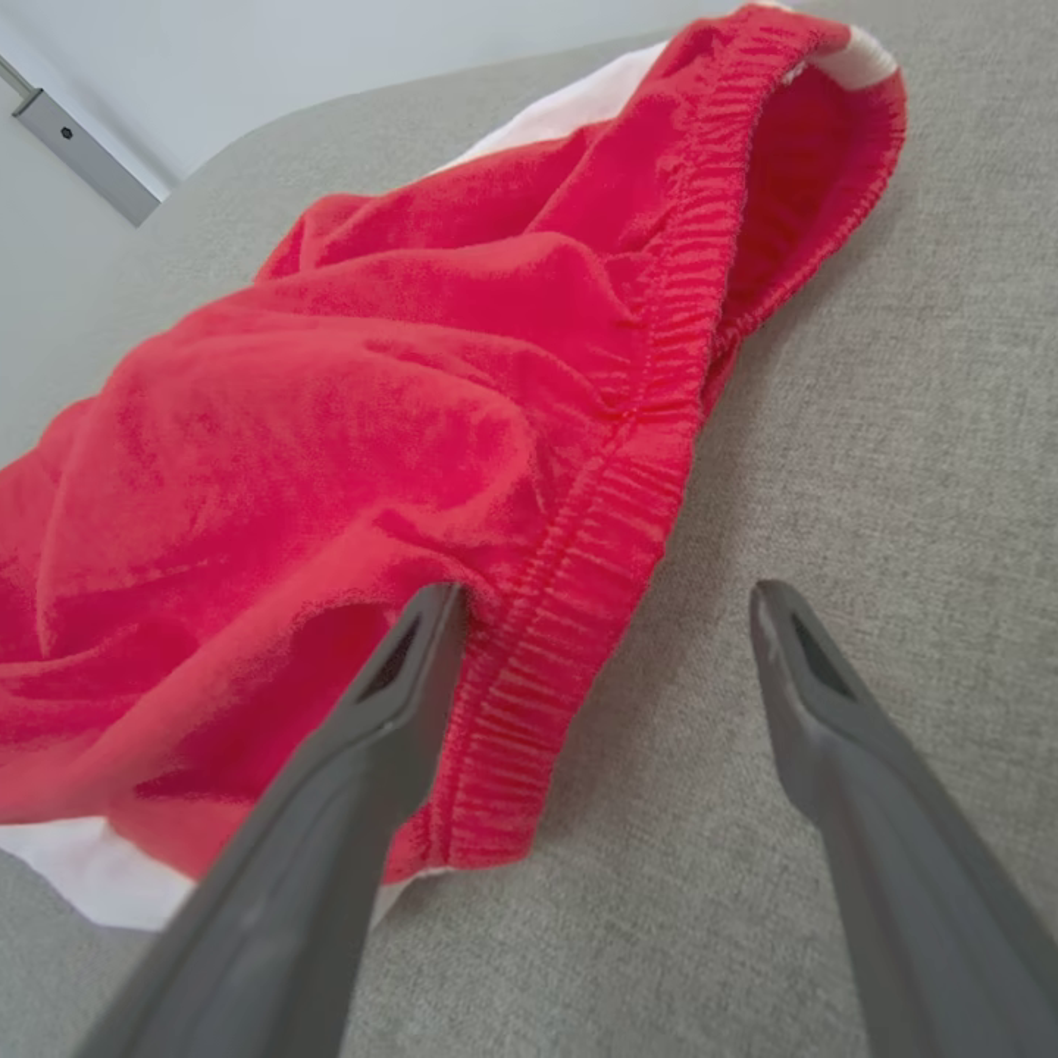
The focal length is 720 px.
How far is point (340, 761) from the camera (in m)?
0.074
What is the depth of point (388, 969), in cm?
12.9
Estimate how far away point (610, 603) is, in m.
0.115
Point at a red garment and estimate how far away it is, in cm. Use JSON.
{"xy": [306, 472], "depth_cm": 13.4}
